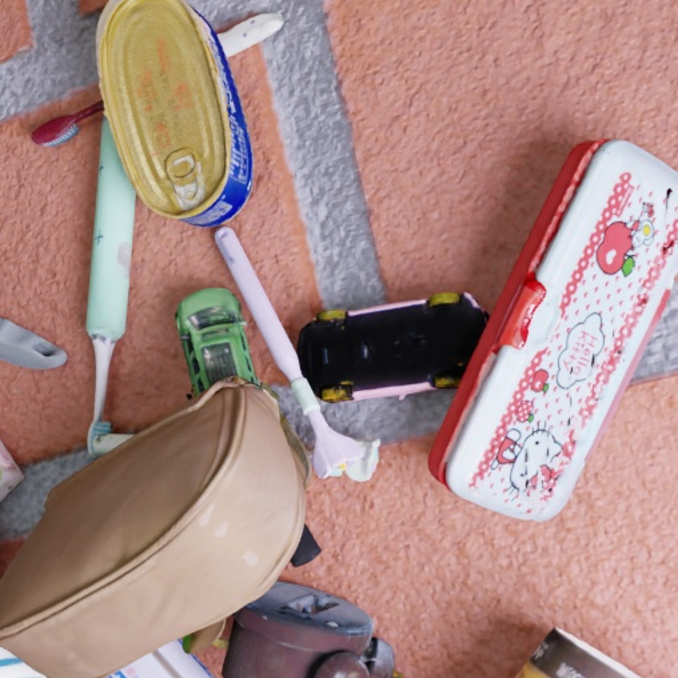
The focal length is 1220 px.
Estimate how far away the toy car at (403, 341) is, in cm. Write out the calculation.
Edges: (297, 354), (485, 326)
Physical size ≈ 11.0 cm
Size in the image = √((485 - 297)² + (354 - 326)²) = 190 px
Distance from the camera = focal length × physical size / size in the image = 1220 × 11.0 / 190 = 70.6 cm
